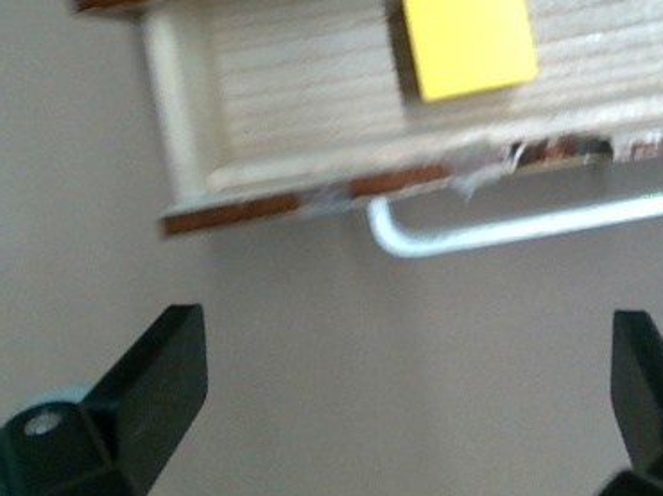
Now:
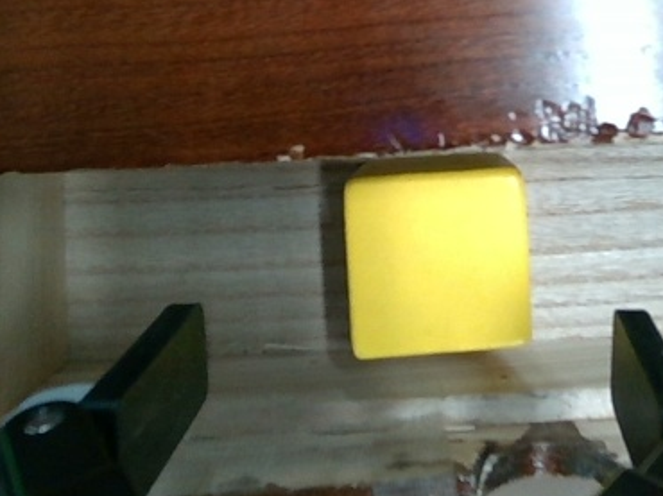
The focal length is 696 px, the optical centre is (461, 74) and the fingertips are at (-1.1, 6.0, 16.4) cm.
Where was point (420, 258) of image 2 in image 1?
[458, 28]
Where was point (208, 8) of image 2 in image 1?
out of view
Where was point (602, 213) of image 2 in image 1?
[585, 9]
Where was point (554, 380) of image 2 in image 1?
[561, 110]
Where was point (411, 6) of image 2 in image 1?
out of view
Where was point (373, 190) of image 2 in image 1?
out of view
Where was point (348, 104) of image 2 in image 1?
out of view
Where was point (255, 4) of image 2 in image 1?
out of view
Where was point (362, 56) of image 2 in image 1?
out of view
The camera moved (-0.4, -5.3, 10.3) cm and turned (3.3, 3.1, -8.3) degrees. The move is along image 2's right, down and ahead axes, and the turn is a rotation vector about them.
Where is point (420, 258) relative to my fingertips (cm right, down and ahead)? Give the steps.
In image 1: (458, 28)
Lens distortion: small
Without the rotation = (458, 28) rotated by (-3.3, -3.1, 8.3) degrees = (424, 65)
Shift in y = 65 − 258 = -193 px
Pixels from centre = 65 − 74 = -9 px
Depth = (focal length × move down − pixels from centre × move ahead) / shift = (696 × (-5.3) − (-9) × 10.3) / (-193) = (-3688.8 − (-92.7)) / (-193) = -3596.1 / (-193) = 18.6 cm
Right of the camera = (x − centre x) × depth / focal length = (420 − 461) × 18.6 / 696 = -1.1 cm
Down from the camera = (y − centre y) × depth / focal length = (258 − 74) × 18.6 / 696 = 4.9 cm
From the fingertips = (right, down, depth) − fingertips = (-1.1, 4.9, 18.6) − (-1.1, 6.0, 16.4) = (0.0, -1.1, 2.2) cm
Between the fingers? no
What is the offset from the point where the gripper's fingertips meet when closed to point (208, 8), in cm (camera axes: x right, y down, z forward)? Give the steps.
In image 1: out of view, so can't triangulate
Depth ≈ 14.9 cm
Right of the camera = (x − centre x) × depth / focal length = (208 − 461) × 14.9 / 696 = -5.4 cm
Down from the camera = (y − centre y) × depth / focal length = (8 − 74) × 14.9 / 696 = -1.4 cm
From the fingertips = (right, down, depth) − fingertips = (-5.4, -1.4, 14.9) − (-1.1, 6.0, 16.4) = (-4.3, -7.4, -1.5) cm
Between the fingers? no
